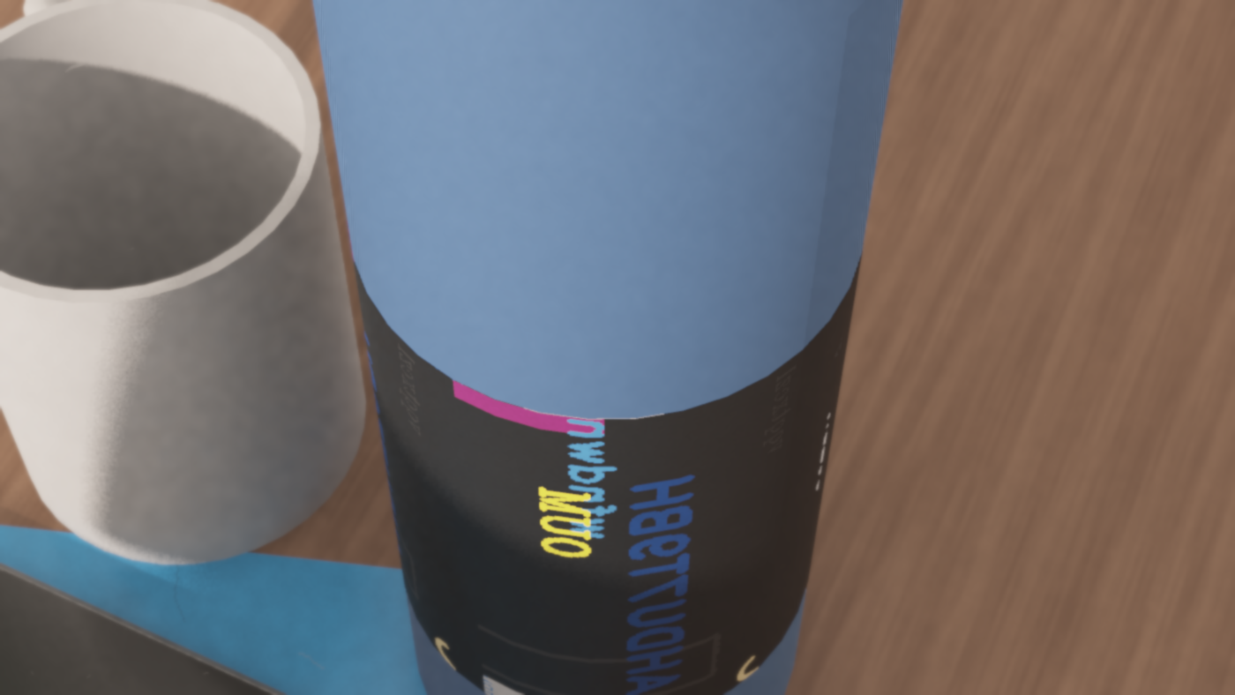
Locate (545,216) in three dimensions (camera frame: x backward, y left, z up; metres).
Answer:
(-0.300, 0.010, 0.018)

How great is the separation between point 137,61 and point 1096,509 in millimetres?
245

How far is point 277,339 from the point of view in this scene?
45.1 centimetres

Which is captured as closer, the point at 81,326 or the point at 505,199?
the point at 505,199

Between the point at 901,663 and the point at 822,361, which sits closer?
the point at 822,361

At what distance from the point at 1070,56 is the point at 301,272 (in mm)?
250

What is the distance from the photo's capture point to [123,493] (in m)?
0.48

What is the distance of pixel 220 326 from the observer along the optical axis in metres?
0.43

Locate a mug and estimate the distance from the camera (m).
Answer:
(201,355), 0.438 m

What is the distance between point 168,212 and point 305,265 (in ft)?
0.29

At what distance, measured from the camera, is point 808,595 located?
49.8 centimetres

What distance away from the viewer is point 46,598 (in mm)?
487

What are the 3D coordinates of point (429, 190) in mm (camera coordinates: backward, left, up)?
(-306, 27, 22)

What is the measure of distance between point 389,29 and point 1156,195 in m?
0.33

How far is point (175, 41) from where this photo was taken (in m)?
0.47

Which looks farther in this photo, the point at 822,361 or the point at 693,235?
the point at 822,361

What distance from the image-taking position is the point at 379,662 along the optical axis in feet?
1.60

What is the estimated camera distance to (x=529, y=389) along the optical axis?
1.106 feet
